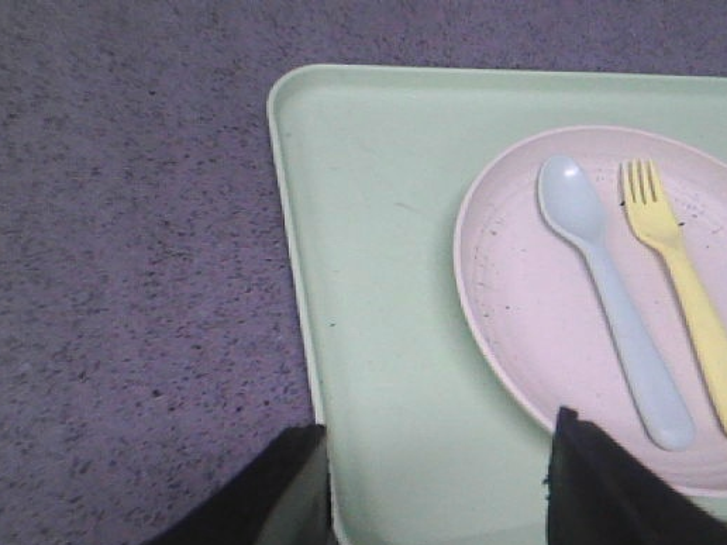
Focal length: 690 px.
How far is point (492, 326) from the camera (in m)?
0.313
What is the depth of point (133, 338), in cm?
27.8
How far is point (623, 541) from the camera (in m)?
0.087
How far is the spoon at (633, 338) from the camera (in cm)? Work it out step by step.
Real size ≈ 15.9 cm
Endpoints: (547, 159), (686, 446)
Size in the image = √((686 − 547)² + (446 − 159)²) = 319 px
Depth = focal length × real size ÷ size in the image = 690 × 15.9 ÷ 319 = 34.4 cm
